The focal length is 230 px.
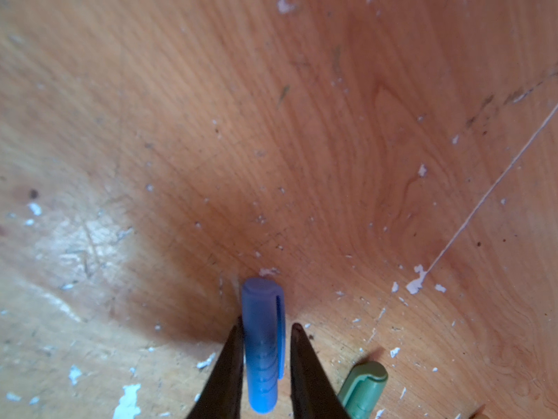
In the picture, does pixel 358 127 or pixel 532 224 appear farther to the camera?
pixel 532 224

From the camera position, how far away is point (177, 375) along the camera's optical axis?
0.095 m

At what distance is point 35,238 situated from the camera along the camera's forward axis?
62 mm

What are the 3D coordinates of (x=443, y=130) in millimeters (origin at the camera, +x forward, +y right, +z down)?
(99, 67, -30)

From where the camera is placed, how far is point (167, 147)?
0.216 feet

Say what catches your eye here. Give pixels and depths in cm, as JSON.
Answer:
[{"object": "blue pen cap", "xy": [263, 333], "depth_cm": 9.0}, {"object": "green cap", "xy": [362, 389], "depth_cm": 12.8}]

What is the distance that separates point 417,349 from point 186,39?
0.613 ft

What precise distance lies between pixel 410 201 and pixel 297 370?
3.10 inches

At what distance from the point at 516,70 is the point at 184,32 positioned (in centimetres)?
13.1

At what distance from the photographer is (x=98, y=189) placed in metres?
0.063

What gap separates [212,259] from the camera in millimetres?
83

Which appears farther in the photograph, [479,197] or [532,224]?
[532,224]

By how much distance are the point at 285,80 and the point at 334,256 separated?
0.067 meters

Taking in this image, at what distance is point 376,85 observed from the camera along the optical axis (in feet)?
0.268

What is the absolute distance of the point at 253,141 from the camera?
0.242 feet

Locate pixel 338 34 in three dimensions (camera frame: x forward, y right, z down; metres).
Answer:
(0.072, 0.018, -0.050)

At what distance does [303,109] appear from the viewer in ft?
0.248

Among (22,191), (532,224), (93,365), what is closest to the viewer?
(22,191)
